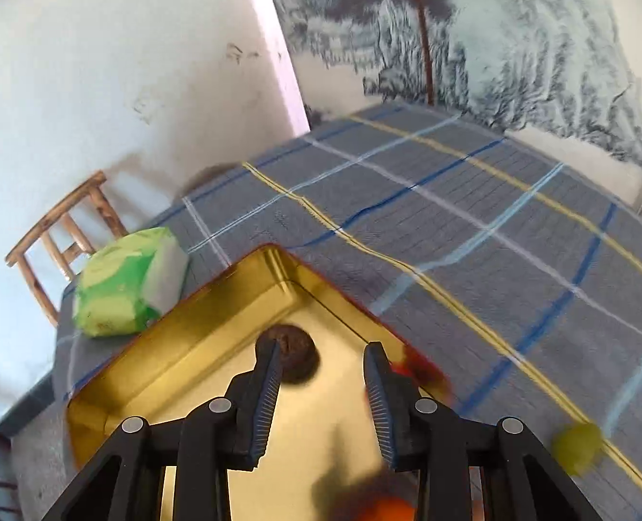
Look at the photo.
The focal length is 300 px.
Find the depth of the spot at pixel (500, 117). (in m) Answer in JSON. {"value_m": 0.453}
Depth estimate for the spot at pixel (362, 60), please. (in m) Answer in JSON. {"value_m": 0.608}
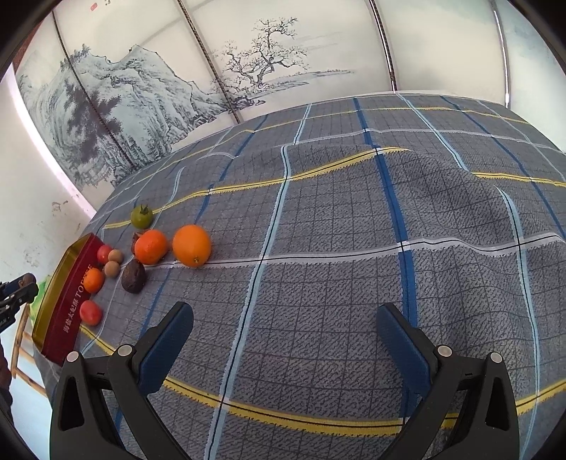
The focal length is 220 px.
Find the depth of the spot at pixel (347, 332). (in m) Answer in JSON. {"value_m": 0.114}
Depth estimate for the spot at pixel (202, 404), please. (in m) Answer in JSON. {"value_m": 0.104}
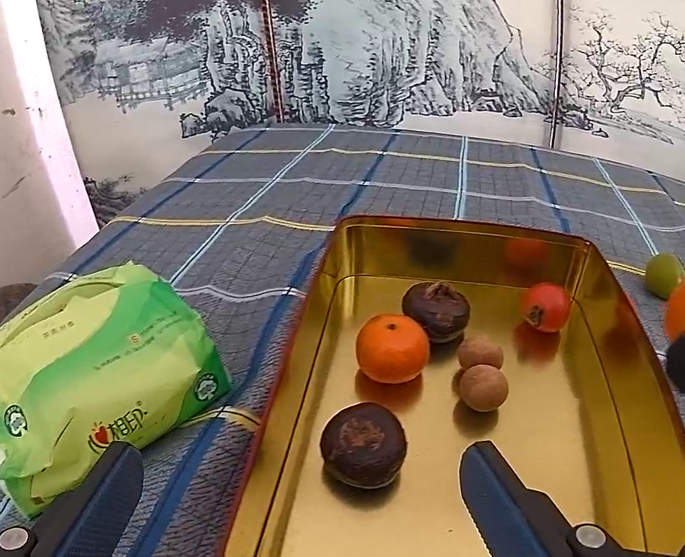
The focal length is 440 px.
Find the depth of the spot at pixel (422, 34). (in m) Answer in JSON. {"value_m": 0.647}
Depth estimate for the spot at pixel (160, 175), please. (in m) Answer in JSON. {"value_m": 0.856}
